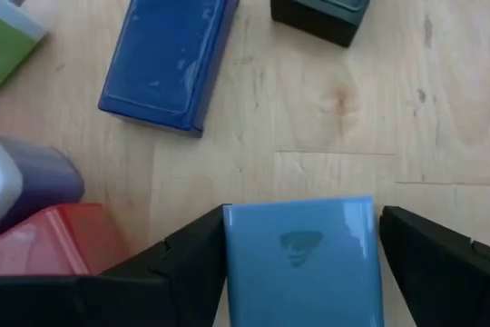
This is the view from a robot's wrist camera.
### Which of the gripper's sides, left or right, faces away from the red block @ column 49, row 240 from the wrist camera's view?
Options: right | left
right

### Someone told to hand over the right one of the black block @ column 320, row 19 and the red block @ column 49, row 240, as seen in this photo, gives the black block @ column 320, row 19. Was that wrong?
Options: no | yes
no

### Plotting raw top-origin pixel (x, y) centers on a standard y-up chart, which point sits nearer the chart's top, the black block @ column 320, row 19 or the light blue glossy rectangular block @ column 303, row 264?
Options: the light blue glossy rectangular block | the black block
the light blue glossy rectangular block

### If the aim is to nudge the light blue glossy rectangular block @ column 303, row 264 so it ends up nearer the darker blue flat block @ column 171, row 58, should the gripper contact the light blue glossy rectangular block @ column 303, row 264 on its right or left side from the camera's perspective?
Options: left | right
right

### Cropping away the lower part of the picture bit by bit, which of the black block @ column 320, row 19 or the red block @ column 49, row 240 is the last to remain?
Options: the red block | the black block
the black block

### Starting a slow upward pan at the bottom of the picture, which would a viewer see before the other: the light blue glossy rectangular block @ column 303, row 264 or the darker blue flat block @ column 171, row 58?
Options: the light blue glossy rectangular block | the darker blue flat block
the light blue glossy rectangular block

